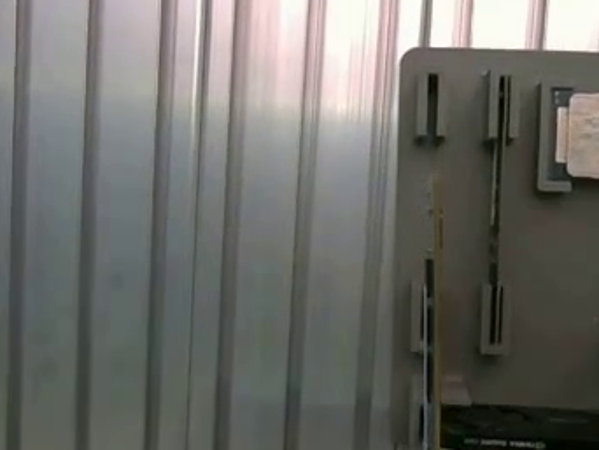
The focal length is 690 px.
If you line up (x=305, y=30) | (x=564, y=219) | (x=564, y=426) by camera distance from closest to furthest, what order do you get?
(x=564, y=426) < (x=564, y=219) < (x=305, y=30)

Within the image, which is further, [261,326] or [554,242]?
[261,326]

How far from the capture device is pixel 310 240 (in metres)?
0.379

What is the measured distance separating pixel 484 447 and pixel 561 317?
0.098m

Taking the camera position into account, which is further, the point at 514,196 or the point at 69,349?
the point at 69,349

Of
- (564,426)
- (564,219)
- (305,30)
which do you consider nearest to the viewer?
(564,426)

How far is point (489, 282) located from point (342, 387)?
0.328ft

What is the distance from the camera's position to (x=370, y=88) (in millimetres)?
374

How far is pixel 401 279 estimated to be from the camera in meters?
0.367

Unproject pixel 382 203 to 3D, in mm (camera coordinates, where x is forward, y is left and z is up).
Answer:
(373, -46, 11)

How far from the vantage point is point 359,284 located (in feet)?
1.232

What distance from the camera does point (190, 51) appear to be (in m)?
0.388

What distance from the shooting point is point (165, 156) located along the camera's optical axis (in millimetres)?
391

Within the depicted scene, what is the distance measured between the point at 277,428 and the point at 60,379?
12.5 centimetres

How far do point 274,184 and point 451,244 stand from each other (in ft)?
0.331

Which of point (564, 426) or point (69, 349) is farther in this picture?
point (69, 349)

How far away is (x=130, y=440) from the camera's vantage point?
0.395 meters

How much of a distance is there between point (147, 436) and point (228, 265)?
108 mm

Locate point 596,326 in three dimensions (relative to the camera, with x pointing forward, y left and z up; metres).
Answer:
(0.352, -0.159, -0.054)

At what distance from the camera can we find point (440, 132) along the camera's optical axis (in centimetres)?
34.4

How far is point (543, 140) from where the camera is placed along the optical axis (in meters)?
0.347

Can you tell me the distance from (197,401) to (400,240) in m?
0.145

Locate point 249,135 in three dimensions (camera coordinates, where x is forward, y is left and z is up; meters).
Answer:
(0.384, 0.026, 0.048)
